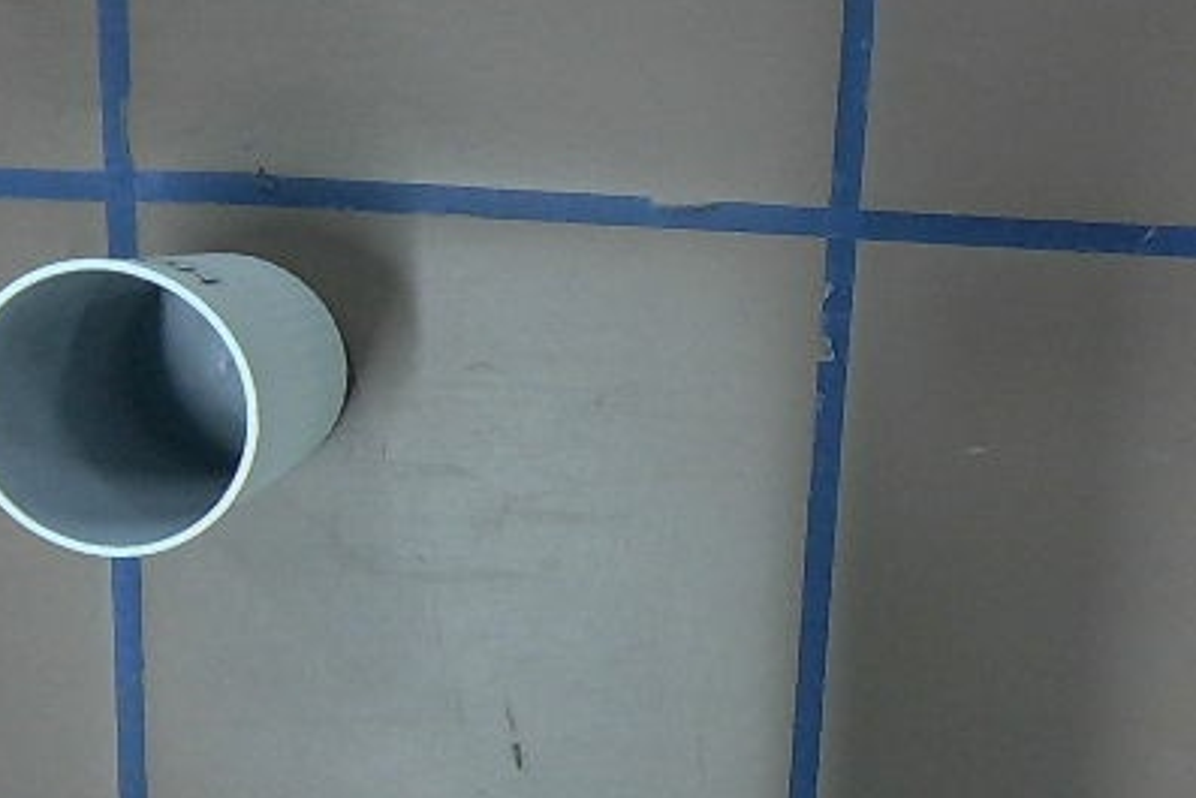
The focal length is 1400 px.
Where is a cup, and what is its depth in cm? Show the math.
Location: (115, 395)
Endpoints: (2, 505), (275, 268)
Size in the image = sqrt((275 - 2)**2 + (505 - 268)**2) = 362 px
Physical size ~ 10.8 cm
Depth = focal length * physical size / size in the image = 1400 * 10.8 / 362 = 41.8 cm
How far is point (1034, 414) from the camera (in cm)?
47.5
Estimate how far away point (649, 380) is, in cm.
47.5
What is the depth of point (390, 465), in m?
0.482
